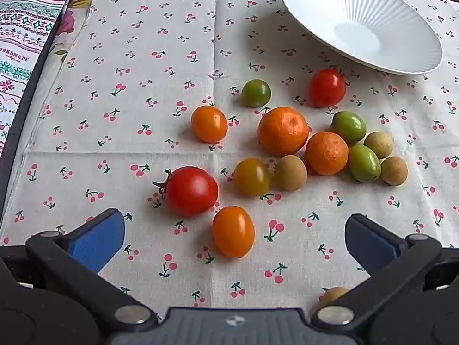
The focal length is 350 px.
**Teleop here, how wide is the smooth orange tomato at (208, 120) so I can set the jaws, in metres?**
0.031 metres

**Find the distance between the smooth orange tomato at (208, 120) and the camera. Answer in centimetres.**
29.7 centimetres

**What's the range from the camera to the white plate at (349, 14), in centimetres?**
41.7 centimetres

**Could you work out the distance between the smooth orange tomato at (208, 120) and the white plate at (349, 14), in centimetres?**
25.7 centimetres

